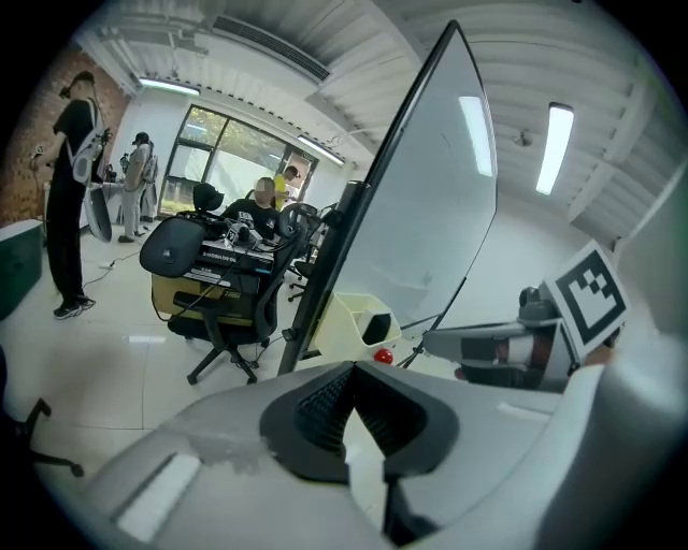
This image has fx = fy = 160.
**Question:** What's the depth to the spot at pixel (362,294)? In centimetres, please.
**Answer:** The camera is 32.2 cm from the spot at pixel (362,294).

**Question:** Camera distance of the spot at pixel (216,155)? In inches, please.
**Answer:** The spot at pixel (216,155) sits about 91.2 in away.

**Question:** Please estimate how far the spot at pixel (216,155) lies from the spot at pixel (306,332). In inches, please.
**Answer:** It comes to 164.0 in.

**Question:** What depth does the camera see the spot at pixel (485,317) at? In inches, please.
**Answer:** Looks like 71.7 in.

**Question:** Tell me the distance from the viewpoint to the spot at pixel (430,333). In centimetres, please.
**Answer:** Somewhere near 16.6 cm.

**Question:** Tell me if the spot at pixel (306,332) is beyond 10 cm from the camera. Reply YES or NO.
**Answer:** YES.

